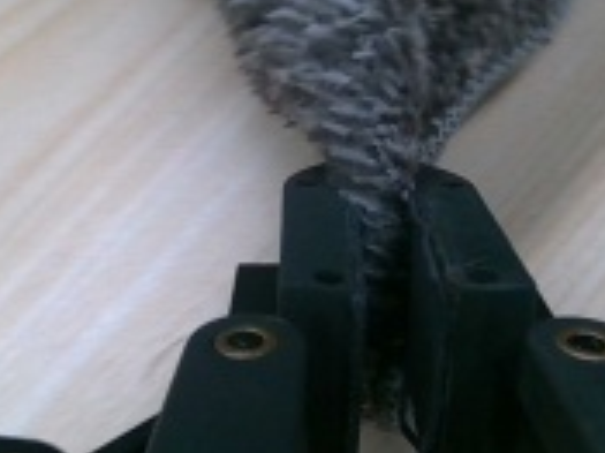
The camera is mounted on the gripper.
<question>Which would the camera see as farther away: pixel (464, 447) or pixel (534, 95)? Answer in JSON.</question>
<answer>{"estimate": "pixel (534, 95)"}</answer>
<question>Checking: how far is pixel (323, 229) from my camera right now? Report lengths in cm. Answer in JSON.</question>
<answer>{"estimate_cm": 8.0}</answer>
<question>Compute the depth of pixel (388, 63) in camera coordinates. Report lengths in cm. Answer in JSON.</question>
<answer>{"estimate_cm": 8.5}</answer>
